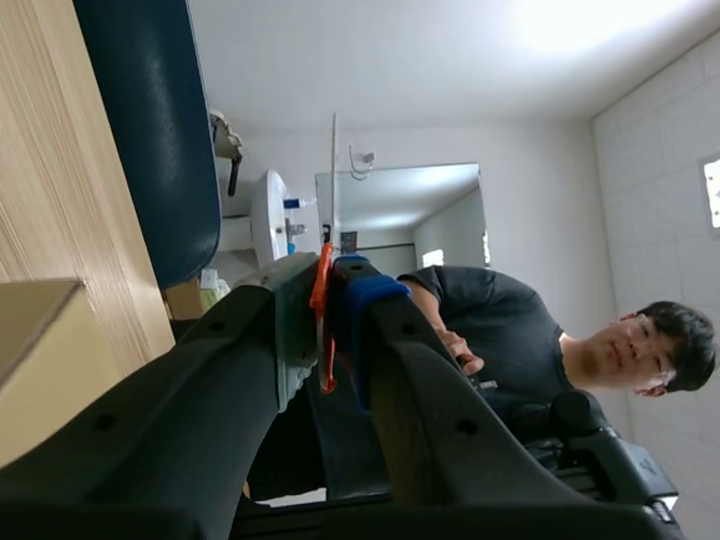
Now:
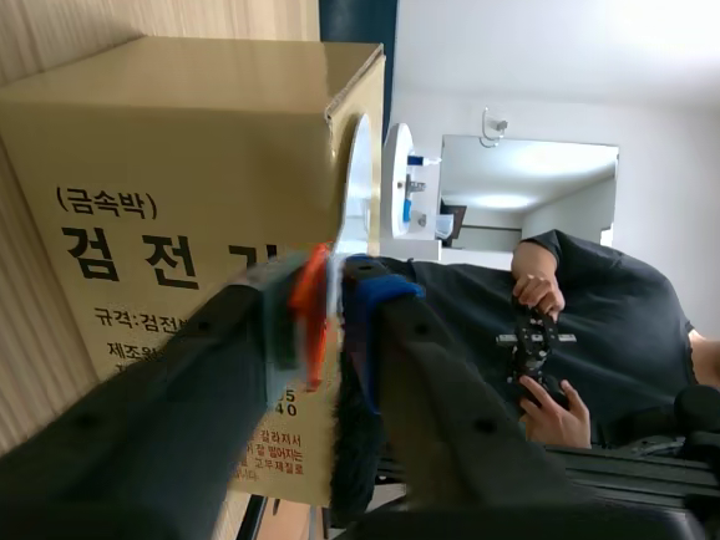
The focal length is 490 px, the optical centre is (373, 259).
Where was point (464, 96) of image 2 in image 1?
[327, 134]
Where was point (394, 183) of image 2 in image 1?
[272, 230]
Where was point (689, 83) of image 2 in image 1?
[525, 100]
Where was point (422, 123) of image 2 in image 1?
[292, 166]
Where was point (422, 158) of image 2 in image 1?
[298, 200]
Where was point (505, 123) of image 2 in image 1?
[371, 155]
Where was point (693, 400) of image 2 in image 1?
[564, 407]
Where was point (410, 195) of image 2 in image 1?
[292, 239]
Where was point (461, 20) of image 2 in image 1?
[308, 67]
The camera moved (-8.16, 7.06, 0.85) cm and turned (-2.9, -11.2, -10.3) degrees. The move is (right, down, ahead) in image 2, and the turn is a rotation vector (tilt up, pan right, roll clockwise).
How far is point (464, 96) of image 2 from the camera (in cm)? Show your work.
In image 1: (327, 134)
Lens distortion: small
Corrected for the turn = (327, 134) rotated by (2.9, 11.2, 10.3) degrees = (449, 109)
Shift in x = 449 - 464 = -15 px
Pixels from centre = 449 - 373 = 76 px
Depth = (focal length * move right - pixels from centre * move ahead) / shift = (490 * (-8.16) - 76 * 0.85) / (-15) = (-3998.4 - 64.6) / (-15) = -4063 / (-15) = 270.9 cm
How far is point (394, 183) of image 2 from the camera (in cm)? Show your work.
In image 1: (272, 230)
Lens distortion: small
Corrected for the turn = (272, 230) rotated by (2.9, 11.2, 10.3) degrees = (377, 197)
Shift in x = 377 - 394 = -17 px
Pixels from centre = 377 - 373 = 4 px
Depth = (focal length * move right - pixels from centre * move ahead) / shift = (490 * (-8.16) - 4 * 0.85) / (-17) = (-3998.4 - 3.4) / (-17) = -4001.8 / (-17) = 235.4 cm
